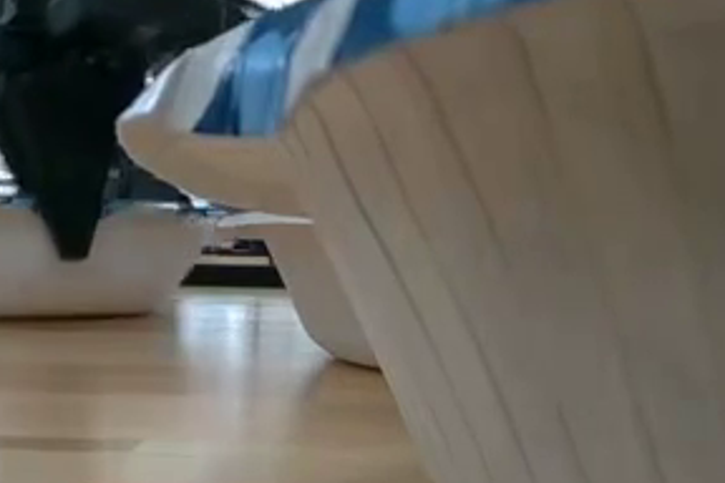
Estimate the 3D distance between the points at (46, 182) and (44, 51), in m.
0.053
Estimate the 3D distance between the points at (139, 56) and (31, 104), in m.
0.047
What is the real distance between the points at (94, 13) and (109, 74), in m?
0.064
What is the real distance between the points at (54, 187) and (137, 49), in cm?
6.5
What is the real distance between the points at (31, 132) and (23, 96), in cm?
1.4
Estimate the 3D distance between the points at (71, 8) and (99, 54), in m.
0.053
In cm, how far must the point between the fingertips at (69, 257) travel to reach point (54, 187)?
3.3
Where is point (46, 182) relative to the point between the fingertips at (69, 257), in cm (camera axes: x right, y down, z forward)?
-0.4, -3.2, -1.6
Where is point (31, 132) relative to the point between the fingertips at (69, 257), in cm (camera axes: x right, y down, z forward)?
-0.6, -5.2, -2.5
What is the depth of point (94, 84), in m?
0.323
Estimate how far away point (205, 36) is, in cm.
29.3
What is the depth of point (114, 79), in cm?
33.0
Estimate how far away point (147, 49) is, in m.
0.341
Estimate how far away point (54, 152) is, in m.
0.329
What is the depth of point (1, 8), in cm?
33.5
